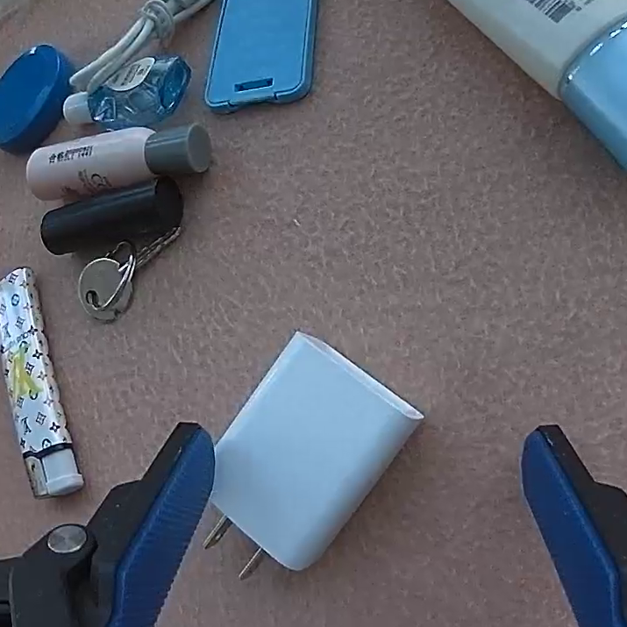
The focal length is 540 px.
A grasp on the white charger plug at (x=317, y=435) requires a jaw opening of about 3 centimeters.
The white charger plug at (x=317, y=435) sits 12 centimeters from the camera.
